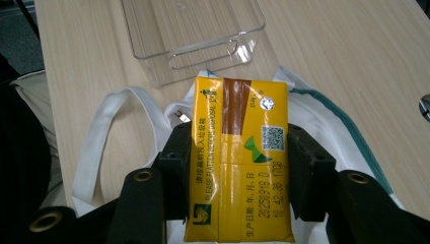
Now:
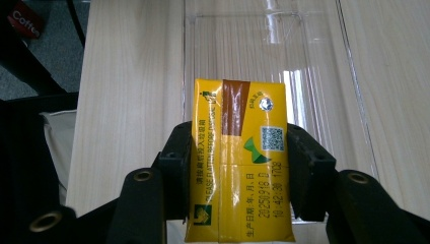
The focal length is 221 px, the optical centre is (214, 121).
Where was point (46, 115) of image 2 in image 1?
[15, 81]
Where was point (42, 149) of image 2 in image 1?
[19, 103]
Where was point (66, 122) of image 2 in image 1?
[35, 80]
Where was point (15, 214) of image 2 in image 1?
[11, 147]
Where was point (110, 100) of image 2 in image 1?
[67, 32]
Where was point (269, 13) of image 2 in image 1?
out of view
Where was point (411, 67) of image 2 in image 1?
out of view
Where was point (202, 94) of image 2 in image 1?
moved
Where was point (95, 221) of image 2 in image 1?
on the gripper
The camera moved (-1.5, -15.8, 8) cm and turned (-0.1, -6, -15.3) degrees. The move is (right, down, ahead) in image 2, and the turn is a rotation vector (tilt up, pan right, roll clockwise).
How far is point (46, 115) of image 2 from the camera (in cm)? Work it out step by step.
In image 1: (15, 81)
Lens distortion: small
Corrected for the turn = (15, 81) rotated by (0.1, 6, 15.3) degrees = (69, 40)
Parallax in y = 40 - 115 = -75 px
Pixels from centre = 40 - 121 = -81 px
Depth = (focal length * move down - pixels from centre * move ahead) / parallax = (221 * (-15.8) - (-81) * 8) / (-75) = (-3491.8 - (-648)) / (-75) = -2843.8 / (-75) = 37.9 cm
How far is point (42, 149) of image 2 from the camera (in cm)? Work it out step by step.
In image 1: (19, 103)
Lens distortion: small
Corrected for the turn = (19, 103) rotated by (0.1, 6, 15.3) degrees = (67, 60)
Parallax in y = 60 - 149 = -89 px
Pixels from centre = 60 - 121 = -61 px
Depth = (focal length * move down - pixels from centre * move ahead) / parallax = (221 * (-15.8) - (-61) * 8) / (-89) = (-3491.8 - (-488)) / (-89) = -3003.8 / (-89) = 33.8 cm
